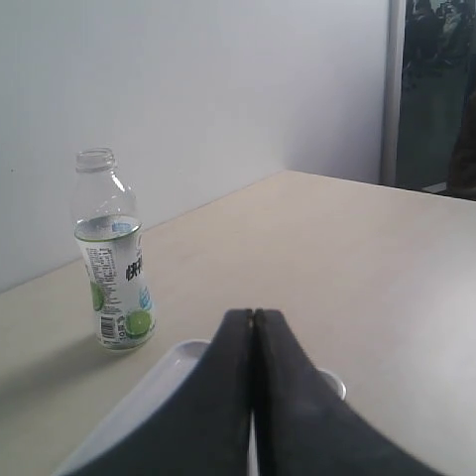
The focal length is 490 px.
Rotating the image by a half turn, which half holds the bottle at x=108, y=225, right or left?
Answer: Right.
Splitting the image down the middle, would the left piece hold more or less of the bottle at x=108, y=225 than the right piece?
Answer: More.
